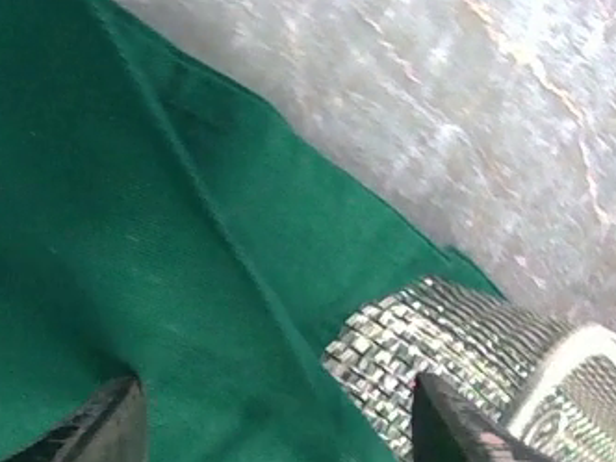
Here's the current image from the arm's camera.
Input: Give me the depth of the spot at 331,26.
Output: 19.2 cm.
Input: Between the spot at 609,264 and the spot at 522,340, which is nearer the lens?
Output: The spot at 522,340.
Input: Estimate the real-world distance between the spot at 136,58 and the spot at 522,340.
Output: 11.0 cm.
